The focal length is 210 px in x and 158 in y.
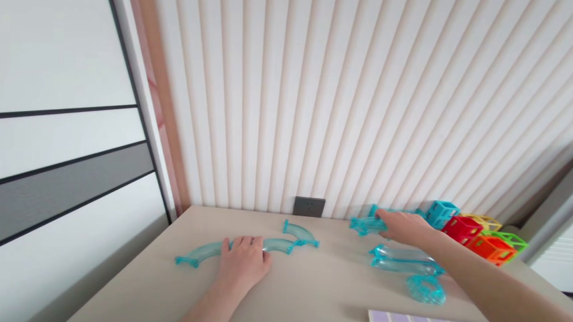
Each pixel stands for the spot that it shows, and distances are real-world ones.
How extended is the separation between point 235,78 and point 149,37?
0.553 feet

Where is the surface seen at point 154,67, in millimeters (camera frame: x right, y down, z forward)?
(-264, -248, 461)

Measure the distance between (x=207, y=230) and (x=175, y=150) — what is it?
0.287 meters

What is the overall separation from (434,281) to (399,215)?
0.634ft

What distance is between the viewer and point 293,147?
520 mm

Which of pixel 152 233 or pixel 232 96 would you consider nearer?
pixel 232 96

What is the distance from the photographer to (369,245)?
0.481 metres

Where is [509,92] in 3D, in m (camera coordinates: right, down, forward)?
(0.451, -0.183, 0.393)

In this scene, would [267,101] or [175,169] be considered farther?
[175,169]

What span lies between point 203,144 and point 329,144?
317mm

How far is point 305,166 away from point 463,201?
0.477 m

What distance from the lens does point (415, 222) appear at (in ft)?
1.254

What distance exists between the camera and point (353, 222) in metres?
0.478

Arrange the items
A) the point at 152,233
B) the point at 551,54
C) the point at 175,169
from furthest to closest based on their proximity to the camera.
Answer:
the point at 175,169, the point at 152,233, the point at 551,54

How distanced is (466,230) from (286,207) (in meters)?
0.468

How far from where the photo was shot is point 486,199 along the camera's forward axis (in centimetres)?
54.0

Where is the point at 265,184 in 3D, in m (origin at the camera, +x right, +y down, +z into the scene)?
(-0.056, 0.089, 0.595)

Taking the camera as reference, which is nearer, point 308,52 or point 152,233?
point 308,52

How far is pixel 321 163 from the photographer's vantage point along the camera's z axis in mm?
535

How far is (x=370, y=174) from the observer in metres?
0.537

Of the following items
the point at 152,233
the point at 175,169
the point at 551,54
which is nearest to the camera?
the point at 551,54

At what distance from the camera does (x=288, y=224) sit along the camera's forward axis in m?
0.562

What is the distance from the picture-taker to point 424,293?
1.180 ft
